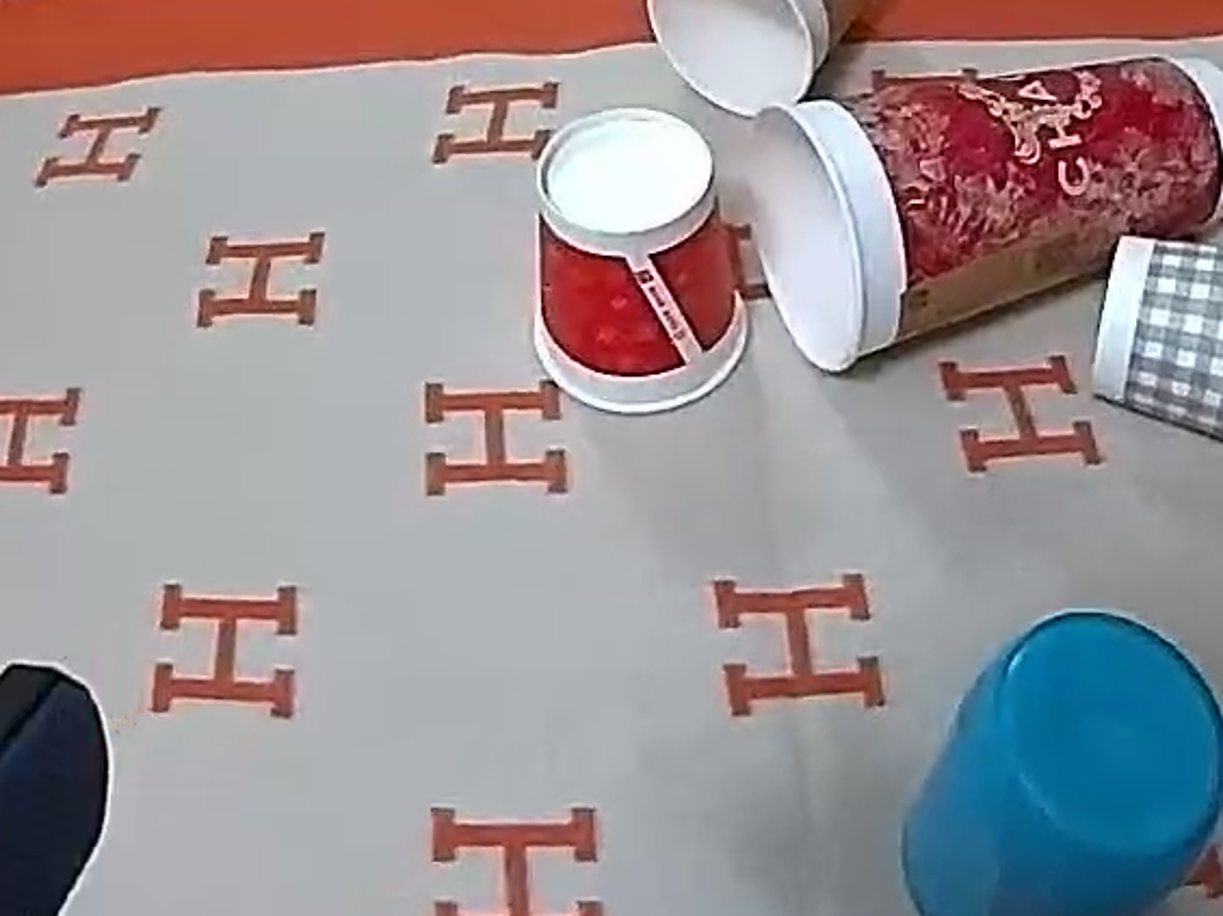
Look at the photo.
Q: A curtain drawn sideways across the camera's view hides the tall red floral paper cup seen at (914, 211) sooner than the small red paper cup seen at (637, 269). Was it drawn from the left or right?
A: right
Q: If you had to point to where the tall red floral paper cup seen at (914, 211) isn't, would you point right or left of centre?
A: left
